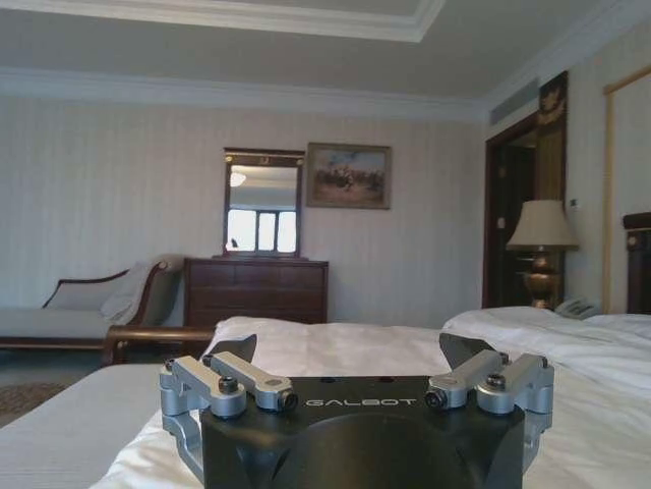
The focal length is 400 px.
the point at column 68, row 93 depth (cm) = 356
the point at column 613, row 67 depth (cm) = 238
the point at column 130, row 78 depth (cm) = 352
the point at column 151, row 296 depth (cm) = 293
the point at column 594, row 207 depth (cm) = 248
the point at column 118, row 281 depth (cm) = 346
